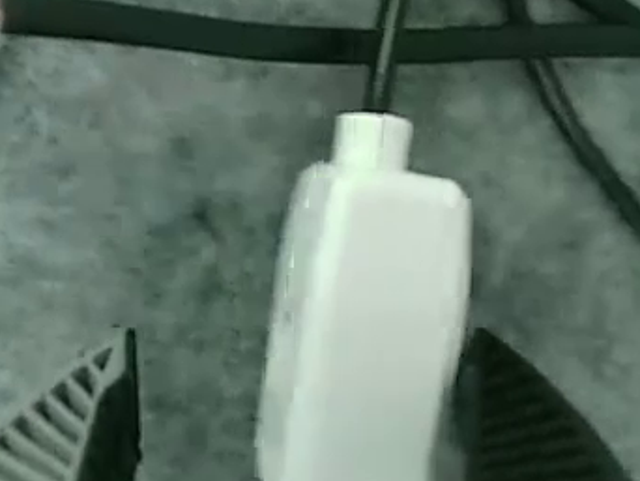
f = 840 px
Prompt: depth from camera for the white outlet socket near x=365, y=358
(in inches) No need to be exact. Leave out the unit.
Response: 4

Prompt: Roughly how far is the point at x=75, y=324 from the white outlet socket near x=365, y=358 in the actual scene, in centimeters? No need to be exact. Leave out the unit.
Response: 5

